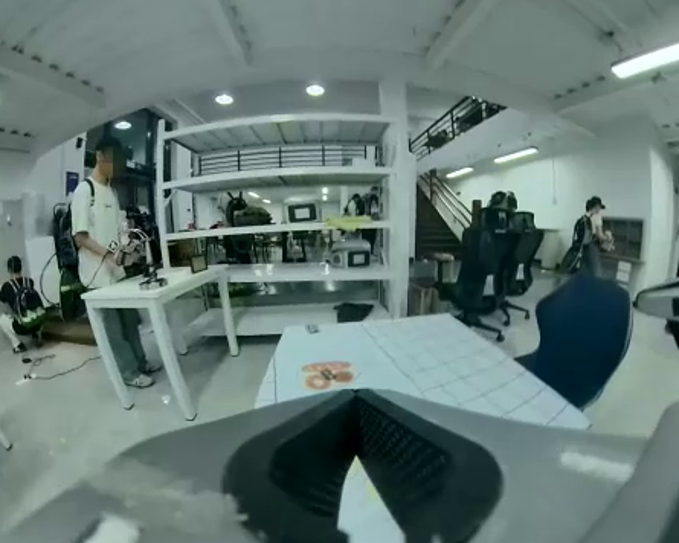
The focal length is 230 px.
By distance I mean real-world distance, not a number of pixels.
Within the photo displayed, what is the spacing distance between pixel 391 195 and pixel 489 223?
0.96m

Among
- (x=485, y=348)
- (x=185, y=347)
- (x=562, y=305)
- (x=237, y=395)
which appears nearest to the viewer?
(x=485, y=348)

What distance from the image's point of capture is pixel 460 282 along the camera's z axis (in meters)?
1.70

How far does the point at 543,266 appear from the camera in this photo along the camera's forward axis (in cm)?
343.0

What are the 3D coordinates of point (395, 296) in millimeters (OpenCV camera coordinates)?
(497, 223, 1983)

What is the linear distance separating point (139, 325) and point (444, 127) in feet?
25.54

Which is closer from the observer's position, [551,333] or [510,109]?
[551,333]

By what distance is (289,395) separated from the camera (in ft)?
1.53

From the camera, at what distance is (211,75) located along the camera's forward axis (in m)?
1.86

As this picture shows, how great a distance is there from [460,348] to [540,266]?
4555mm

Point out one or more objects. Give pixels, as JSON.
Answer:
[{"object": "person", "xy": [99, 258]}]

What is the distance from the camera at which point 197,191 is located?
204.6 cm

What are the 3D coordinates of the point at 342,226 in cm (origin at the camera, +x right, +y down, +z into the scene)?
(2.3, -34.2, 172.9)

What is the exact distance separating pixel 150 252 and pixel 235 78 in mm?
2149

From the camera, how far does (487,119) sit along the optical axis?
11.180 ft

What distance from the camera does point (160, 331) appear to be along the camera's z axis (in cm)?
94.1

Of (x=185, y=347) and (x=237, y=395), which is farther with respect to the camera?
(x=185, y=347)

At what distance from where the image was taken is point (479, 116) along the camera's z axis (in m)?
4.06
